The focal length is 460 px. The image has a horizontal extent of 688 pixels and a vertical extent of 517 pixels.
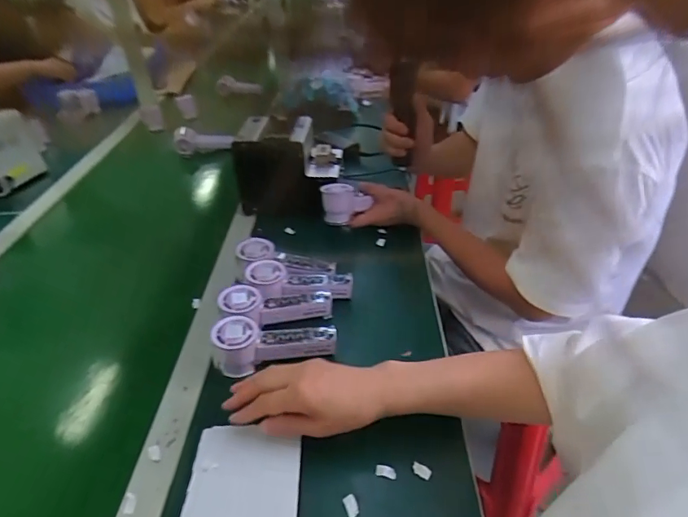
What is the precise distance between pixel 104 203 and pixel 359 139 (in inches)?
29.29

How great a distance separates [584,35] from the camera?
1.855 feet

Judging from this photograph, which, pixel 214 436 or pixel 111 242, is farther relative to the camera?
pixel 111 242

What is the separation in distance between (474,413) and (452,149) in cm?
56.1

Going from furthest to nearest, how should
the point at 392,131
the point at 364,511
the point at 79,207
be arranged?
the point at 79,207 > the point at 392,131 > the point at 364,511

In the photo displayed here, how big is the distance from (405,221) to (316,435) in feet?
1.411

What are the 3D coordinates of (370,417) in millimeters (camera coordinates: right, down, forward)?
(26, 158, 454)

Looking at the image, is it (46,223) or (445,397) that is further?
(46,223)

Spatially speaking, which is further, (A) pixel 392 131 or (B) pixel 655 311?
(B) pixel 655 311

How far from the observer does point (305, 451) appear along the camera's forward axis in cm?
45.6

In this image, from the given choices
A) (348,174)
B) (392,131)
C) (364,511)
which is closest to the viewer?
(364,511)

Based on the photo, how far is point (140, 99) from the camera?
1.467 m

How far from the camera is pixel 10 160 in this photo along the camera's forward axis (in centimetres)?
101.5

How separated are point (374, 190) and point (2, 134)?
846 millimetres

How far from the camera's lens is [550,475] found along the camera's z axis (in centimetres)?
104.6

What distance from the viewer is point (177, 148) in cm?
111.6

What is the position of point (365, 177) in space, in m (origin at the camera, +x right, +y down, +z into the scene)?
(0.045, -0.173, 0.977)

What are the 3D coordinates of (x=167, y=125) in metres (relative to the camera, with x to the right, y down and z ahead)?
(-0.554, -0.418, 1.434)

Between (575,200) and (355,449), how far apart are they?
409 millimetres

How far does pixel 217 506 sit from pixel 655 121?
62.7 centimetres

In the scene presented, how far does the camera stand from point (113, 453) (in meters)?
1.045

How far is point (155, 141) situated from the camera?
43.33 inches

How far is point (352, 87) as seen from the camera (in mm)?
1439
